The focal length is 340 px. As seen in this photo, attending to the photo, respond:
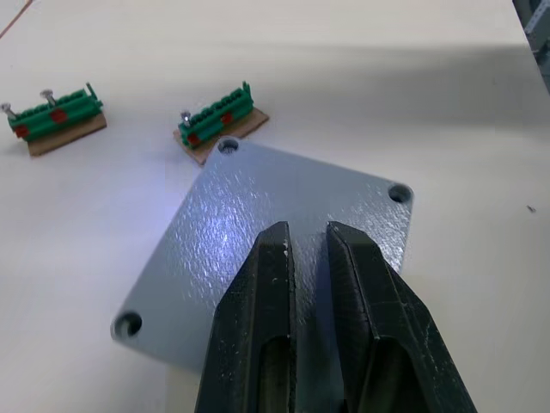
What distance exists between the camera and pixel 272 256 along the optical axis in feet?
0.245

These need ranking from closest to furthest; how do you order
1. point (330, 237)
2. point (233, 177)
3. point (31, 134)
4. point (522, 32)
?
point (330, 237)
point (233, 177)
point (31, 134)
point (522, 32)

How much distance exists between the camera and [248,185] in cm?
11.8

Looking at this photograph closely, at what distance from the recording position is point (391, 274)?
0.072 m

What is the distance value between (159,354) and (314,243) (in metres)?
0.053

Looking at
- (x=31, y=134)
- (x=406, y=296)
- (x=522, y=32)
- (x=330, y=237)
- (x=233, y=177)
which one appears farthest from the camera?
(x=522, y=32)

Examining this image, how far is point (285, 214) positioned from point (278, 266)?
4.0 cm

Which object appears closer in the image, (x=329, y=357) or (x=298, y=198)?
(x=329, y=357)

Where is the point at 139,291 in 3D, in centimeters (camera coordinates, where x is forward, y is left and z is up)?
(9.8, 4.0, -2.5)

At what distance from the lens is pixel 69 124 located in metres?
0.196

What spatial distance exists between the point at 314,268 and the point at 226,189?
0.135ft

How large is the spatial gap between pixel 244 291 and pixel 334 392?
3.5cm

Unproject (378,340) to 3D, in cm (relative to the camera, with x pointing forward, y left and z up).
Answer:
(5.9, -1.8, -2.3)

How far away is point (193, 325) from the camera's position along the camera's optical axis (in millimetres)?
92

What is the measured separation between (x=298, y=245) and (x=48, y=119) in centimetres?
17.0

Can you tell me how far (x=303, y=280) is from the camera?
0.315 ft

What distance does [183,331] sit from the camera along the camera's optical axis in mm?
91

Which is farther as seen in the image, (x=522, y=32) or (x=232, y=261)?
(x=522, y=32)

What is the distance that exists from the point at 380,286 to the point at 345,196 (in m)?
0.050

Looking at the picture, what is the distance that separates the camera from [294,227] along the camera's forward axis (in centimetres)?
10.8

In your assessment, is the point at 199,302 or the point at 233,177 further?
the point at 233,177

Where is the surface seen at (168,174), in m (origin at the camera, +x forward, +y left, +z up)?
(0.186, 0.059, 0.017)

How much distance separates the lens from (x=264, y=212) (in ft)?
0.365
